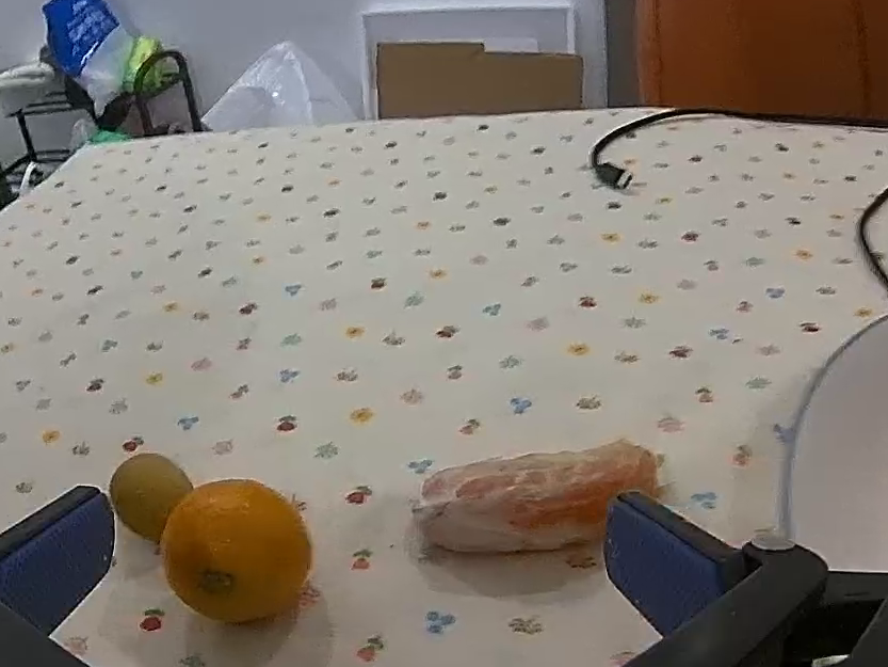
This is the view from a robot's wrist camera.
Would cropping away the left half of this picture keep the green fruit located at (146, 488) in view?
no
Which way, right or left, should you tell someone standing in front of the camera and facing it to turn so the green fruit located at (146, 488) is straight ahead?
right
